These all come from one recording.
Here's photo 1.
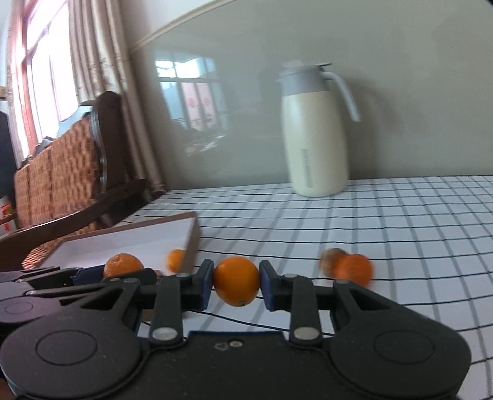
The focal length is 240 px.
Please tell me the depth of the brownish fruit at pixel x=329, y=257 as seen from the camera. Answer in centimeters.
~25.8 cm
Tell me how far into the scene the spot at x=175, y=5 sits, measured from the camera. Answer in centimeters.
~58.1 cm
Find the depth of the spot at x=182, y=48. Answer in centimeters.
~61.8 cm
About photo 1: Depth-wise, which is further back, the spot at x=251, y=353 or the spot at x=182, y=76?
The spot at x=182, y=76
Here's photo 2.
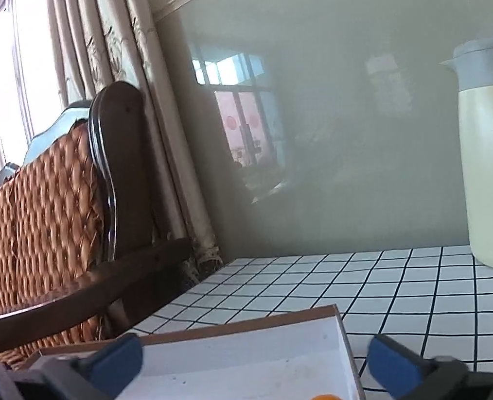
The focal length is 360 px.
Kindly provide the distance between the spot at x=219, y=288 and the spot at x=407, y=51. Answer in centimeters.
~46.8 cm
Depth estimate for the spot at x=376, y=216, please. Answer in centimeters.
~55.8 cm
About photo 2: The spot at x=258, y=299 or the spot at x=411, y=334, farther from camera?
The spot at x=258, y=299
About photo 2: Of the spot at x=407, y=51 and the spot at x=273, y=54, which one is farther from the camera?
The spot at x=273, y=54
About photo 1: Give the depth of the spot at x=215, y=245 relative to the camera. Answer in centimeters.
~38.9 cm
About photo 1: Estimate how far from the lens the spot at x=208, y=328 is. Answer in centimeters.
~22.3 cm
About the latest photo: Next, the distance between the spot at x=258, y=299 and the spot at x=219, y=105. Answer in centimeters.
~38.4 cm
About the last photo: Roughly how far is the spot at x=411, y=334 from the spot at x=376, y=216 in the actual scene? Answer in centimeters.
~28.8 cm
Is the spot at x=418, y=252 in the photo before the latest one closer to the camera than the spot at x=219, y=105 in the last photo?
Yes
